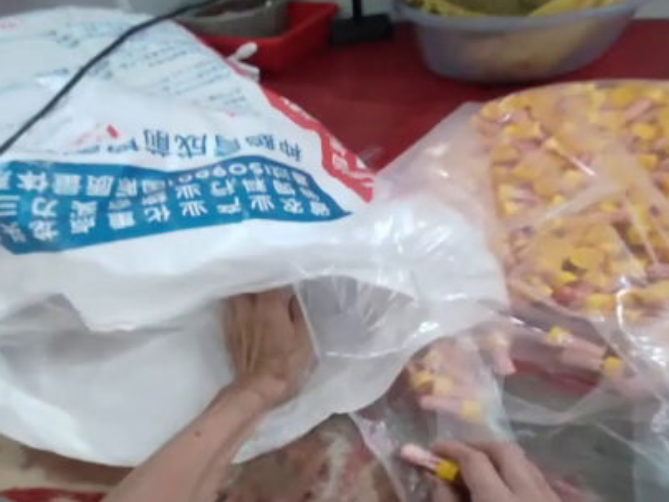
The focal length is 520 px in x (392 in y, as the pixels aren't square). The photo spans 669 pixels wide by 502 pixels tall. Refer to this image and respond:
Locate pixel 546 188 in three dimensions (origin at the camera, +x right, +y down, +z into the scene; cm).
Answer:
(20.2, -7.7, 54.6)

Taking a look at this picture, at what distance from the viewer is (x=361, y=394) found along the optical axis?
0.401 m

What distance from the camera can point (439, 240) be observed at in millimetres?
433

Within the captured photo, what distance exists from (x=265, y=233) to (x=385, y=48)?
0.798m

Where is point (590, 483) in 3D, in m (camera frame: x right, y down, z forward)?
(0.176, 0.215, 0.358)

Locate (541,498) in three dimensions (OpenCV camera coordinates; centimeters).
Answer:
(12.5, 20.0, 30.8)

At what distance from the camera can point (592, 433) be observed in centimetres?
38.3

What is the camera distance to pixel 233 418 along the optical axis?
1.131 ft

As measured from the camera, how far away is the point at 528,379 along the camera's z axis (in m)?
0.426

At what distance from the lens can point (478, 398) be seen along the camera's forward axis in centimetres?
40.0

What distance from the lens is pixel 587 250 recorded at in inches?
19.87

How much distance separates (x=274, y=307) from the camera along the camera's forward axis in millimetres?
433

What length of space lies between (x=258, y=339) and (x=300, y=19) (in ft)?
2.755

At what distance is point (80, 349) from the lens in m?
0.458
